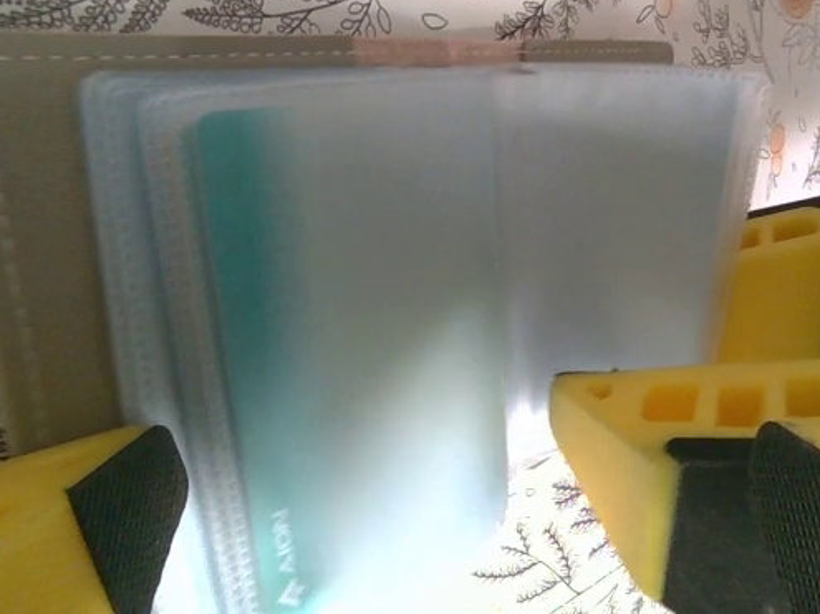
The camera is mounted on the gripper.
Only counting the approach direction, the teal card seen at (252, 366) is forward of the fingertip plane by 14 millimetres.
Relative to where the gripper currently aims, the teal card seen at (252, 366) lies 35 millimetres left and 4 millimetres up.
